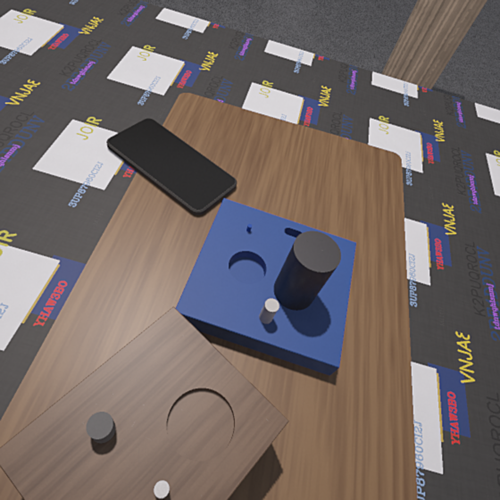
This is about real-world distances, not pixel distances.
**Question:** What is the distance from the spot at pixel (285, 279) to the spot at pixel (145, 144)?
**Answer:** Roughly 9.3 in

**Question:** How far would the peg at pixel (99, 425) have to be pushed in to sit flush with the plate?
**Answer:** Roughly 0.6 in

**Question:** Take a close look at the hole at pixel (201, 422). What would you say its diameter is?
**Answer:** Roughly 1.6 in

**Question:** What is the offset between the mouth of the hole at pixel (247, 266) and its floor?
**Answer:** Roughly 0.4 in

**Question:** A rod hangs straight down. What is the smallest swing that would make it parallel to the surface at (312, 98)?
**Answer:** Roughly 90 deg

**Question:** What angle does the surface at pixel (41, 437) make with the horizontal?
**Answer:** Roughly 0 deg

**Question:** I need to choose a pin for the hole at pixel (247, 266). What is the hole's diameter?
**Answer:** Roughly 1.4 in

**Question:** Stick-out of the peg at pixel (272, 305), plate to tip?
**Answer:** Roughly 0.9 in

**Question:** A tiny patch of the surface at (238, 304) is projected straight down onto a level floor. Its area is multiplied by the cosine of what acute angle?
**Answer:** Roughly 0 deg

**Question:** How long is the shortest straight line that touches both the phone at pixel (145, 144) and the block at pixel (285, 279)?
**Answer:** Roughly 0.4 in

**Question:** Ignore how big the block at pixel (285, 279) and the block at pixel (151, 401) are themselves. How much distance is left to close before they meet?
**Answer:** Roughly 0.5 in

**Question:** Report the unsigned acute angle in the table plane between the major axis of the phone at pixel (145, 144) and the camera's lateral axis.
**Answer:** Roughly 38 deg

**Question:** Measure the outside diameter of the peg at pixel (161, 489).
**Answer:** Roughly 0.3 in

